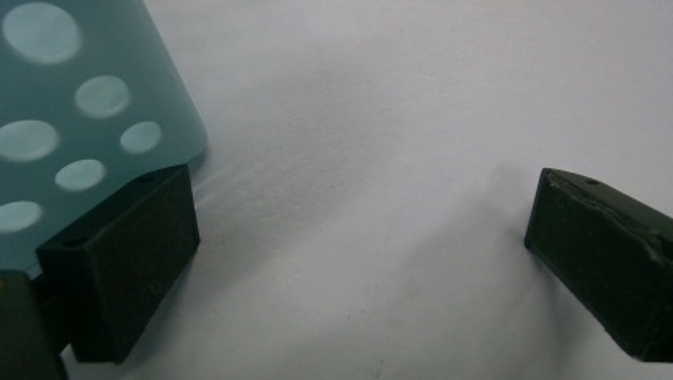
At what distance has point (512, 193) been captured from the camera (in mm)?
101

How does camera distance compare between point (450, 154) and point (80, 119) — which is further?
point (450, 154)

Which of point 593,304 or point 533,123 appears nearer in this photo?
point 593,304

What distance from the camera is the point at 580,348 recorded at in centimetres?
8.4

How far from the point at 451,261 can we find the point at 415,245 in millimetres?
10

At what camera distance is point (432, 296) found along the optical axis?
0.290 ft

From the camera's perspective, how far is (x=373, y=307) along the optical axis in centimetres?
8.7

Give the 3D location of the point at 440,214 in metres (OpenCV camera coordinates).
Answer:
(0.029, 0.007, 0.098)

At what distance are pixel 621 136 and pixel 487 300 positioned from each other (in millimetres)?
72

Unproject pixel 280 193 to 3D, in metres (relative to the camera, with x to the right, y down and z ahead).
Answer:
(-0.016, 0.001, 0.099)

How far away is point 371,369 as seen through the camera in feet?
0.266

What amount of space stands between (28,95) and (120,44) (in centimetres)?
1.6

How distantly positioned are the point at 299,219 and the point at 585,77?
0.358 feet

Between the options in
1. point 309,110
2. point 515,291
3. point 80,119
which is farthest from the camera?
point 309,110

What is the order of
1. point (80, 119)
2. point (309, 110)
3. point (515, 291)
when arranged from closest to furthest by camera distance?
1. point (80, 119)
2. point (515, 291)
3. point (309, 110)

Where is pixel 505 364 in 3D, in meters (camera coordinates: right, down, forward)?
(0.040, 0.041, 0.082)

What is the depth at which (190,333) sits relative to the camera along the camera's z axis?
0.274ft

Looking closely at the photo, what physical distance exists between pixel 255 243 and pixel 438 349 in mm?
52

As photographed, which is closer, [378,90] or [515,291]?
[515,291]

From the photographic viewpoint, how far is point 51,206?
2.95 inches

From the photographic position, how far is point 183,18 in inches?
5.02

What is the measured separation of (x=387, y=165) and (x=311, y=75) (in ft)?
0.135

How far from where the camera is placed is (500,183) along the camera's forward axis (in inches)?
4.02
